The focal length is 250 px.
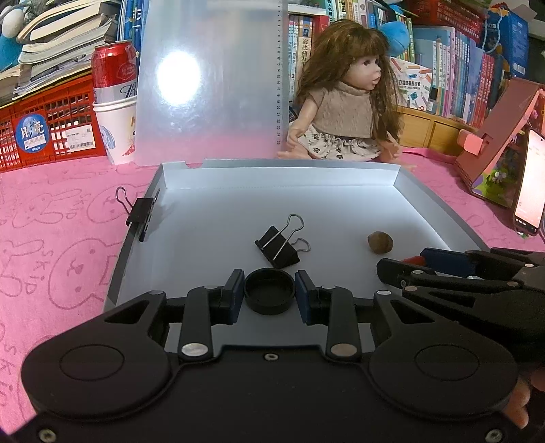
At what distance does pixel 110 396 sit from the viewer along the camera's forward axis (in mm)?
36

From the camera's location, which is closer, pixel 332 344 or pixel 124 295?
pixel 332 344

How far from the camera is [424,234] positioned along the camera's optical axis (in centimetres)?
23.6

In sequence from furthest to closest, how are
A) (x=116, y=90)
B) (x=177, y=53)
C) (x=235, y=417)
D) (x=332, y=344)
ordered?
(x=177, y=53)
(x=116, y=90)
(x=332, y=344)
(x=235, y=417)

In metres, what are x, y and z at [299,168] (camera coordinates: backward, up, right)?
(-0.280, 0.051, 0.032)

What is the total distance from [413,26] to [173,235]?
0.67m

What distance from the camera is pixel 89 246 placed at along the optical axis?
0.19m

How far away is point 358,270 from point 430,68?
1.616ft

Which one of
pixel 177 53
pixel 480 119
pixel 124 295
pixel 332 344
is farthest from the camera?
pixel 480 119

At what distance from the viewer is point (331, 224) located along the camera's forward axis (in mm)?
234

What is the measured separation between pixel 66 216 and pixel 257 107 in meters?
0.29

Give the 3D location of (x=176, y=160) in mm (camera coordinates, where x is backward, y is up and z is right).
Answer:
(-326, 74, -129)

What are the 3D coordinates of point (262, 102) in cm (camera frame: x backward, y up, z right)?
(-34.2, 16.2, -1.3)

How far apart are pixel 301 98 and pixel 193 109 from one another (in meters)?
0.16

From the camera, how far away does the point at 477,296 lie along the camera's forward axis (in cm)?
8.5

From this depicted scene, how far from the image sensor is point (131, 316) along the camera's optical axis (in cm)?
7.6

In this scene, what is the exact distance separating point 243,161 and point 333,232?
0.12m

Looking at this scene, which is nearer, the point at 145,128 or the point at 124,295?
the point at 124,295

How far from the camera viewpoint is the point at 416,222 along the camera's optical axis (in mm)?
252

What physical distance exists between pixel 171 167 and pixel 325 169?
0.17 m

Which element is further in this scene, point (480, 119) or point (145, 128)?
point (480, 119)

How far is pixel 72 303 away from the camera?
0.451 feet

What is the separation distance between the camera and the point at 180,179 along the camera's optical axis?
10.23 inches
